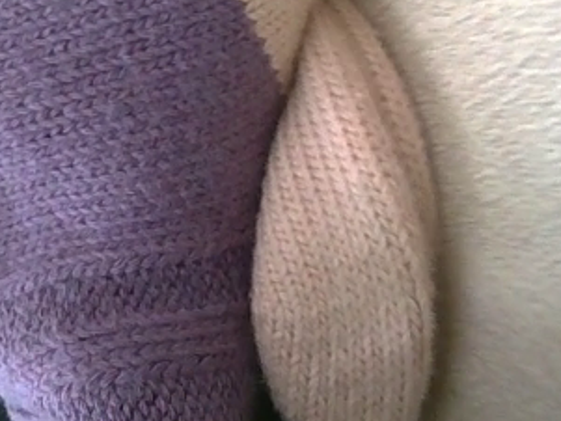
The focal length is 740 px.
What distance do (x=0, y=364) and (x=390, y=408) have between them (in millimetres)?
41

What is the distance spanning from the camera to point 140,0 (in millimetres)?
67

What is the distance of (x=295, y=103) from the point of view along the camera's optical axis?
76 mm

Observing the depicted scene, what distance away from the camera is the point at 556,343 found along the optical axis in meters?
0.065

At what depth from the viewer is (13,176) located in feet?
0.233

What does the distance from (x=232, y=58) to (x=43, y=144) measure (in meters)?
0.020

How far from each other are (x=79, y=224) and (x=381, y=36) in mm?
38

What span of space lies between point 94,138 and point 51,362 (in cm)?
2.3

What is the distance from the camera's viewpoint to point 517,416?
7.1 cm

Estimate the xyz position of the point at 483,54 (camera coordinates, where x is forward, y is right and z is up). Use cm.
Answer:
(6.7, 1.8, 1.4)

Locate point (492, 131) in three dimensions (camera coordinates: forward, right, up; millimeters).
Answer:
(67, 18, 7)

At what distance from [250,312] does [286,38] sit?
1.11 inches

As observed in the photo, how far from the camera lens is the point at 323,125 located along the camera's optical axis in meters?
0.073

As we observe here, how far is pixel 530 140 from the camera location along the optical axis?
2.51 inches

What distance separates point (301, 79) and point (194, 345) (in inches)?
1.15

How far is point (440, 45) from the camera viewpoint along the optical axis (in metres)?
0.072

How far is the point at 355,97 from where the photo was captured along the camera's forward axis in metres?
0.073

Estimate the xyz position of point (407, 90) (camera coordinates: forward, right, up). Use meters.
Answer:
(0.077, 0.013, 0.012)
